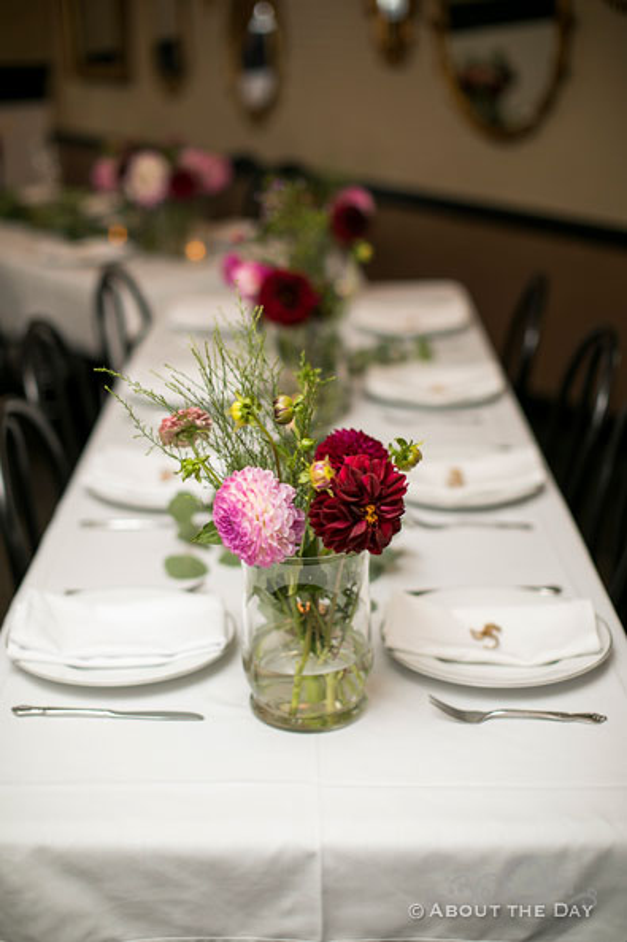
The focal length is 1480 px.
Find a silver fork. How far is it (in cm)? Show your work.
Pixel: (515, 714)
Opposite edges: (434, 706), (605, 718)
Apparent size = √((605 − 434)² + (718 − 706)²) = 171 px
Actual size ≈ 19.4 cm
Depth = focal length × actual size / apparent size = 1480 × 19.4 / 171 = 167.9 cm
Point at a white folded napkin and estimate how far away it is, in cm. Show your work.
Pixel: (115, 628)
Opposite edges: (8, 631), (224, 625)
Apparent size = √((224 − 8)² + (631 − 625)²) = 216 px
Actual size ≈ 26.4 cm
Depth = focal length × actual size / apparent size = 1480 × 26.4 / 216 = 180.9 cm
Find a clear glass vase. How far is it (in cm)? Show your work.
Pixel: (308, 640)
Opposite edges: (303, 731), (313, 558)
Apparent size = √((313 − 303)² + (731 − 558)²) = 173 px
Actual size ≈ 19.3 cm
Depth = focal length × actual size / apparent size = 1480 × 19.3 / 173 = 165.1 cm
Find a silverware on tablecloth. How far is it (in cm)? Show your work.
Pixel: (103, 714)
Opposite edges: (11, 709), (203, 717)
Apparent size = √((203 − 11)² + (717 − 709)²) = 192 px
Actual size ≈ 21.7 cm
Depth = focal length × actual size / apparent size = 1480 × 21.7 / 192 = 167.3 cm
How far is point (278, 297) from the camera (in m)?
2.376
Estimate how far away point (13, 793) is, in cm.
156.1
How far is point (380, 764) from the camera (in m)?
1.607
